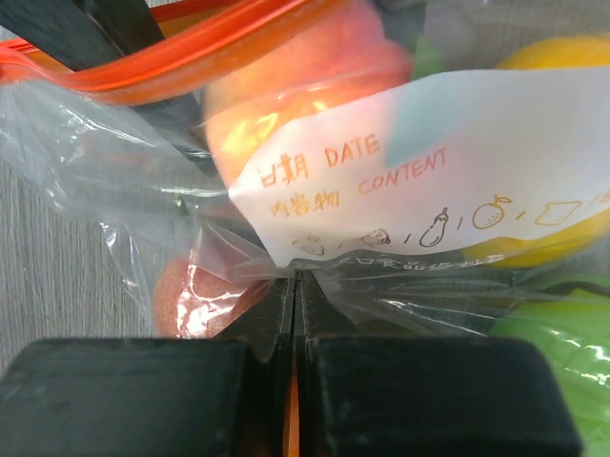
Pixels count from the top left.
1. In the camera view, is neither 'the gripper is right of the yellow fruit at (x=587, y=230)' nor 'the yellow fruit at (x=587, y=230) is left of the gripper' false?
No
2. Suppose the planner flips the frame vertically. Which side, right or left, holds the yellow fruit at (x=587, y=230)?
Right
